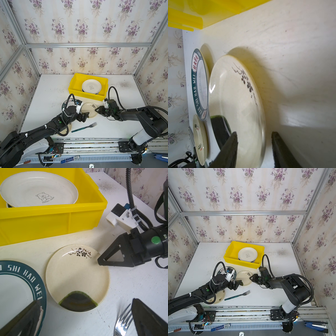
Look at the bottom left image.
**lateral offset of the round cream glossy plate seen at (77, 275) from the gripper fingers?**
Left by 2.0 cm.

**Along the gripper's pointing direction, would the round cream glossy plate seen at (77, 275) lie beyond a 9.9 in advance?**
No.

